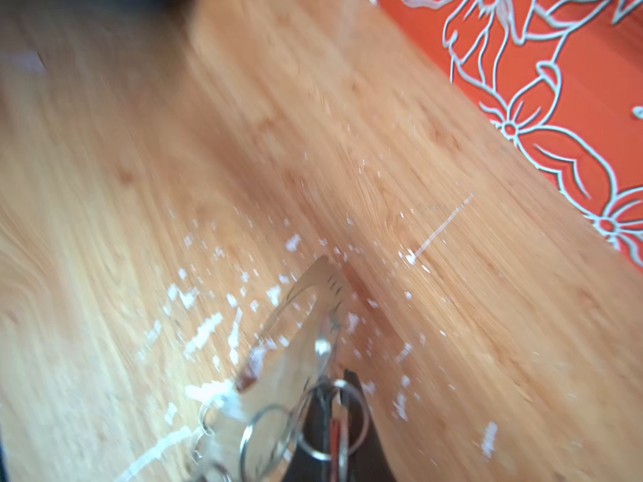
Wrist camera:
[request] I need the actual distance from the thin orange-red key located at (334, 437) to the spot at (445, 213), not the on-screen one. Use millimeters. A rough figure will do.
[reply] Looks like 348 millimeters.
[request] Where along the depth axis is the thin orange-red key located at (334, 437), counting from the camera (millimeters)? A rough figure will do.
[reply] 73 millimeters.
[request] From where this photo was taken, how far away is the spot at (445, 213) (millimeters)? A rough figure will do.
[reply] The depth is 365 millimeters.
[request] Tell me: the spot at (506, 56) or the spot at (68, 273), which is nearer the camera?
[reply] The spot at (68, 273), it seems.
